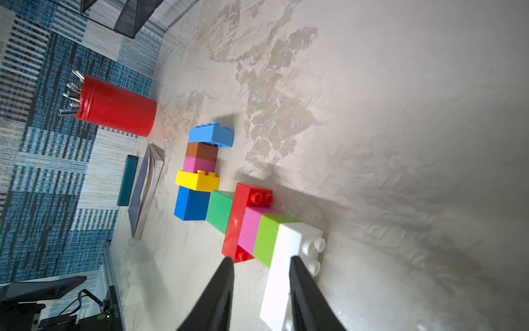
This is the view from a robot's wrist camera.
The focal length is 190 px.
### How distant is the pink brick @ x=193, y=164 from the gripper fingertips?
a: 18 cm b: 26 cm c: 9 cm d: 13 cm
a

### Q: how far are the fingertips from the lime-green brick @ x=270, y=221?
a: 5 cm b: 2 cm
a

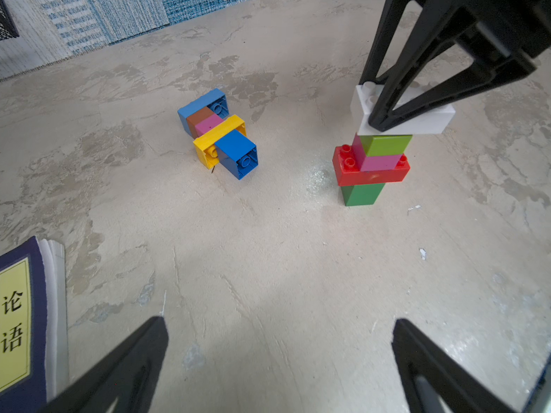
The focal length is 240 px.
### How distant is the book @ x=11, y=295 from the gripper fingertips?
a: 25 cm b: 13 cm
a

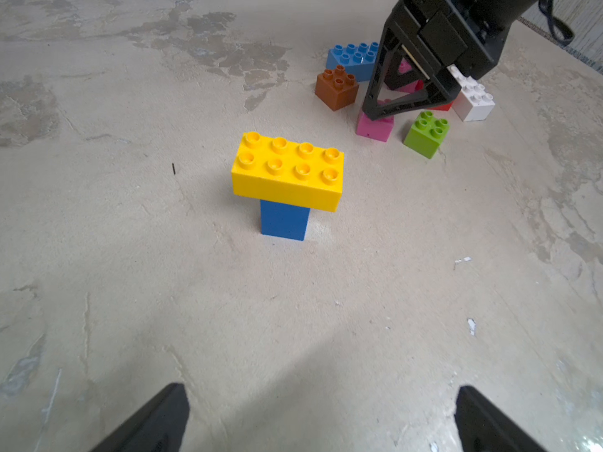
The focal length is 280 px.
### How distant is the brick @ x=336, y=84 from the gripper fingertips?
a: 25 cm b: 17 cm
a

